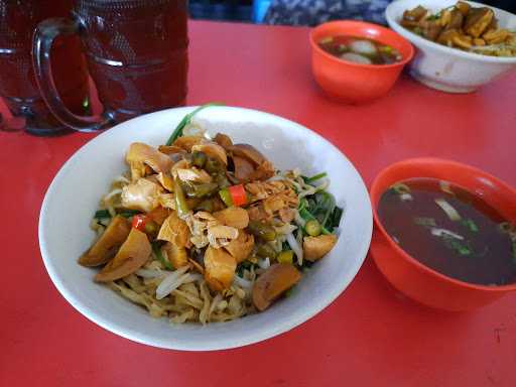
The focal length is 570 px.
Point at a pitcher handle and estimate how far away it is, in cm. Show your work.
Location: (47, 78)
Endpoints: (40, 22), (81, 131)
Size in the image = sqrt((81 - 40)^2 + (131 - 22)^2) = 116 px
True size: about 8.2 cm
Distance = focal length * true size / size in the image = 570 * 8.2 / 116 = 40.3 cm
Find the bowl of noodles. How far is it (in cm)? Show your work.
Location: (206, 227)
Endpoints: (39, 239), (369, 218)
Size in the image = sqrt((369 - 39)^2 + (239 - 218)^2) = 331 px
True size: about 21.0 cm
Distance = focal length * true size / size in the image = 570 * 21.0 / 331 = 36.2 cm
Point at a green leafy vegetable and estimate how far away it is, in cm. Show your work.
Location: (186, 122)
Endpoints: (166, 141), (217, 102)
Size in the image = sqrt((217 - 166)^2 + (141 - 102)^2) = 64 px
True size: about 4.7 cm
Distance = focal length * true size / size in the image = 570 * 4.7 / 64 = 41.9 cm
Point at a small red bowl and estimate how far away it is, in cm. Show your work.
Location: (352, 73)
Endpoints: (311, 63), (411, 57)
Size in the image = sqrt((411 - 311)^2 + (63 - 57)^2) = 100 px
True size: about 9.1 cm
Distance = focal length * true size / size in the image = 570 * 9.1 / 100 = 51.9 cm
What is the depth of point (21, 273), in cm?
38.1
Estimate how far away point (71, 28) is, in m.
0.397
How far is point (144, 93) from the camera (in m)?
0.440
